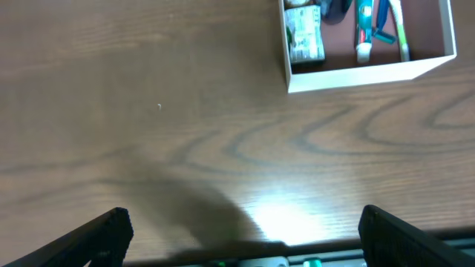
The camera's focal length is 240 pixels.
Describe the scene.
A brown wood-grain surface fills most of the view, with a white-edged box of small items at the top right. Two dark gripper fingers reach in from the bottom corners, and a bright reflection shines on the surface near the bottom.
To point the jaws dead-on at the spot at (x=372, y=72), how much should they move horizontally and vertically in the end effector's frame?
The sideways and vertical offset from the gripper's axis to the spot at (x=372, y=72) is 17 centimeters right and 1 centimeter up.
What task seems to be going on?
Unclear, possibly handling small items around a box.
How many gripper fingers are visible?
Two gripper fingers are visible.
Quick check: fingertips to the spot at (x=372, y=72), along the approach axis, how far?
The forward offset of the spot at (x=372, y=72) from the gripper's fingertips along the gripper's pointing direction is 24 centimeters.
